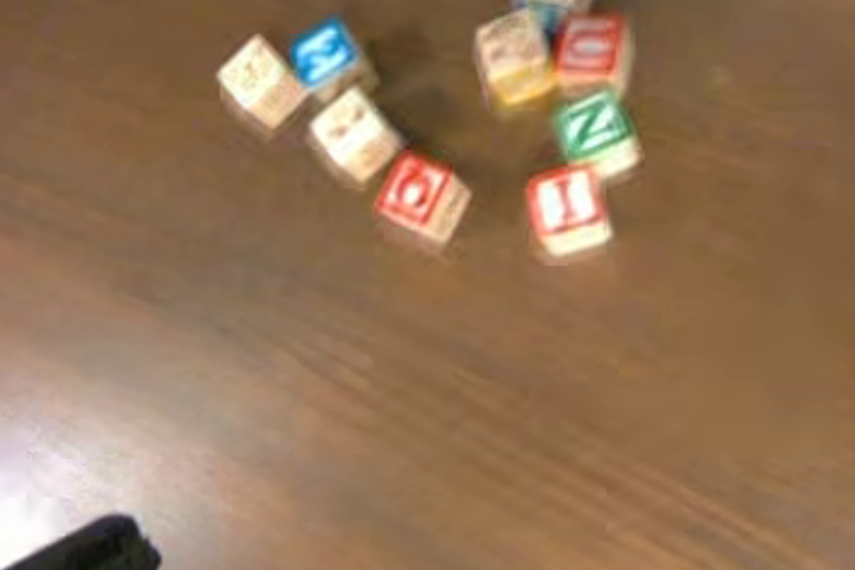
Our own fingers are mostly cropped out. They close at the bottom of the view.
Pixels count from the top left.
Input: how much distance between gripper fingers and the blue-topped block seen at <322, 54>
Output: 36.4 centimetres
